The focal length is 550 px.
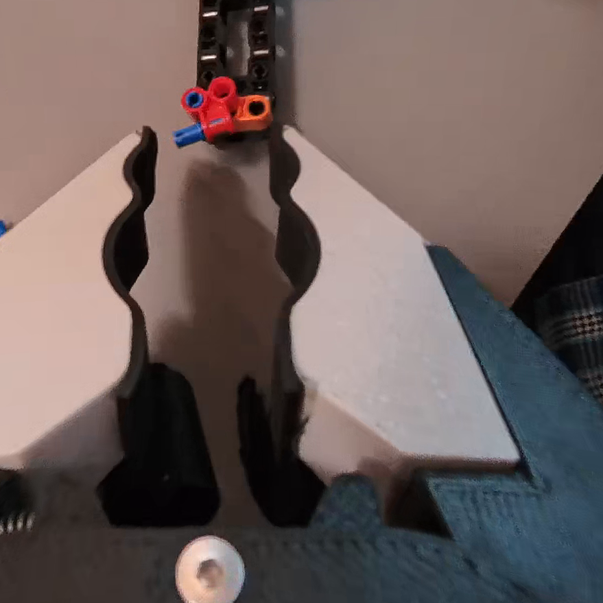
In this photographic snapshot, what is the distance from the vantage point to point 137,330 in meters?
0.078

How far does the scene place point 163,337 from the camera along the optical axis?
16.3 centimetres

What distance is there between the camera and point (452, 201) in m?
0.181

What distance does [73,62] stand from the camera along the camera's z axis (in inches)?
6.53

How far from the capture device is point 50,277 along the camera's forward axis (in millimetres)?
83

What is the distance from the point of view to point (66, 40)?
0.166 meters

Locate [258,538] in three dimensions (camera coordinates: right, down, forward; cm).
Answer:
(-0.5, 2.1, 5.8)

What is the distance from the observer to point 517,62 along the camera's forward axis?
19.0 cm

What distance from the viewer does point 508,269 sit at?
18.1cm

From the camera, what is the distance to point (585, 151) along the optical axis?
0.190m
